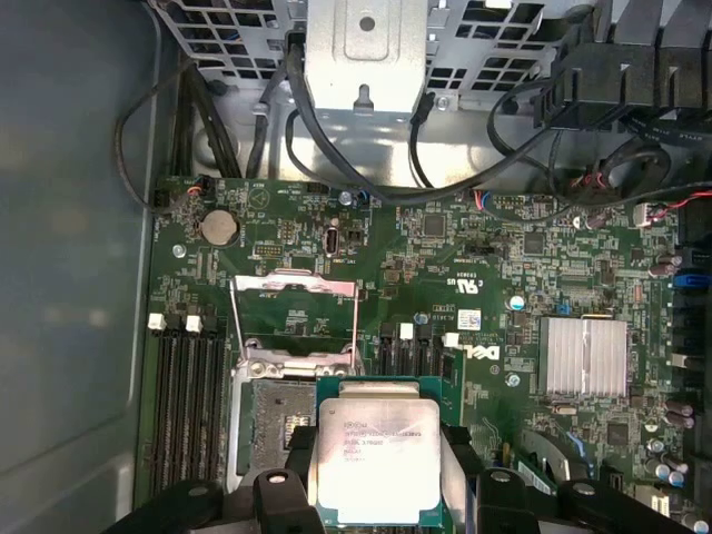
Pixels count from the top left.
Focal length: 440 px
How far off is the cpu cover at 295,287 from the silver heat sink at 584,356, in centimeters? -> 16.5
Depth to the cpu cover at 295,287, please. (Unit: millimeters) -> 253
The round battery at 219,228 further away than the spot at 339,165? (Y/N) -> Y.
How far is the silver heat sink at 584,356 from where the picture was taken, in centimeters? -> 24.2
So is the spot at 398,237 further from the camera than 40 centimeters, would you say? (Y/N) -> N.
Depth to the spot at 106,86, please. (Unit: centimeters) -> 20.5
